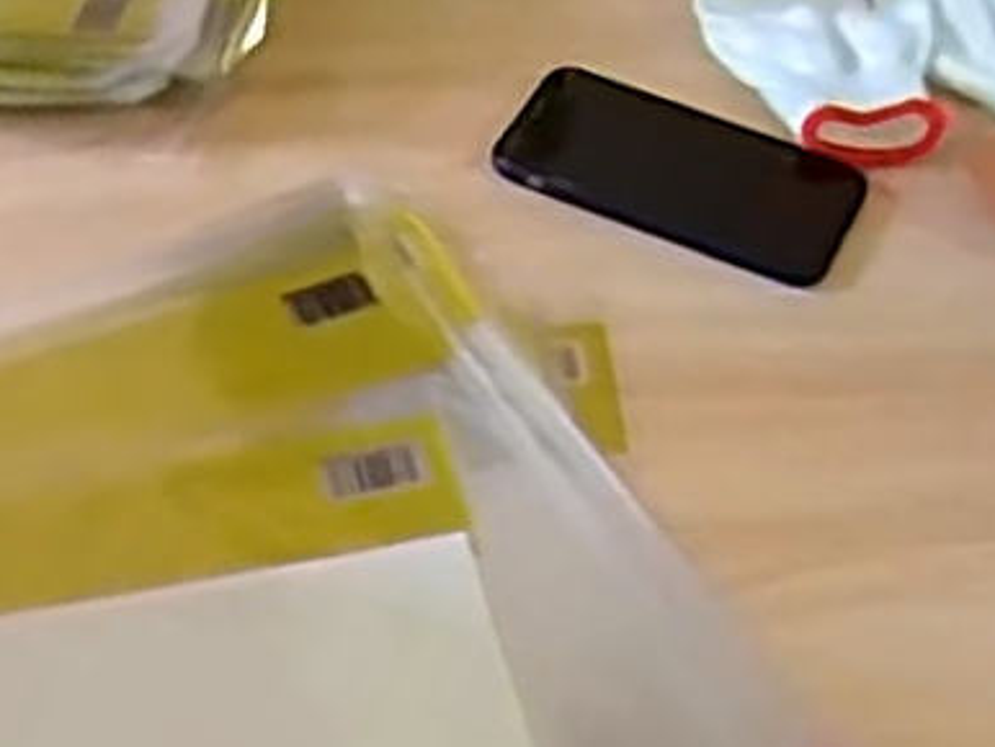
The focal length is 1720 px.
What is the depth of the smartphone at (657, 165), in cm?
74.5
